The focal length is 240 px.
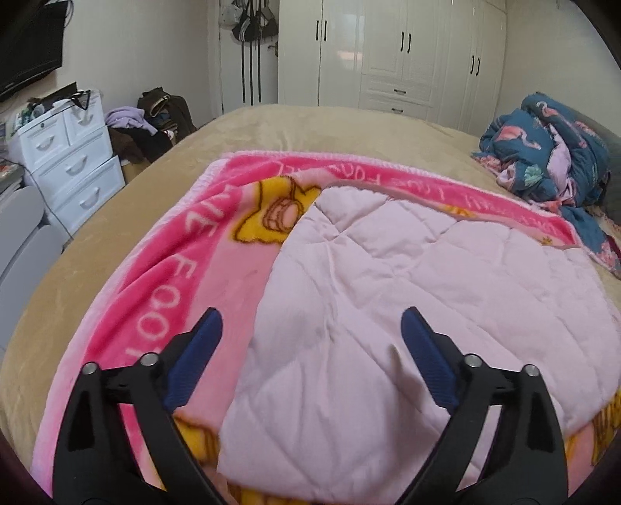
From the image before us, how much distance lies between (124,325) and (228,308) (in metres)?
0.132

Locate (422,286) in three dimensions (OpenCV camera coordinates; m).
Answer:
(0.085, 0.030, 0.166)

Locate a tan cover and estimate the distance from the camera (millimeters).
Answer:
(310, 124), 877 millimeters

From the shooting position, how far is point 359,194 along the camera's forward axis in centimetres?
24.9

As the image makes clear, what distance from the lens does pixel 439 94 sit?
1780mm

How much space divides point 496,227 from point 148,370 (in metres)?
0.335

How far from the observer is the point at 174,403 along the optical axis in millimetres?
59

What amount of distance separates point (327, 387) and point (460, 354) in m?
0.066

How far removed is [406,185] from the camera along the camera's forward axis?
0.455m

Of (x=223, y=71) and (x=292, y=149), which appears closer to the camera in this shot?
(x=292, y=149)

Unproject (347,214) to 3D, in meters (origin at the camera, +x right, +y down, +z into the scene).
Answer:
(0.036, -0.032, 0.230)

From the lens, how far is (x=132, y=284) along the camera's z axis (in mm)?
231

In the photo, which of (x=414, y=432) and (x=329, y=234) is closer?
(x=414, y=432)

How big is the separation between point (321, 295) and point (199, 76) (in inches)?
122.00

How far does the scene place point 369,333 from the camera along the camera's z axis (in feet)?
0.427

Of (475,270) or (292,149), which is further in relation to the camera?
(292,149)

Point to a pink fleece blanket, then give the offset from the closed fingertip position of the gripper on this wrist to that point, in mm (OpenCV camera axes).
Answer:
[170, 248], offset (-188, -33, 153)

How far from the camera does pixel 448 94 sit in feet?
5.785

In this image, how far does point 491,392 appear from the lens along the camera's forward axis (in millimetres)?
49
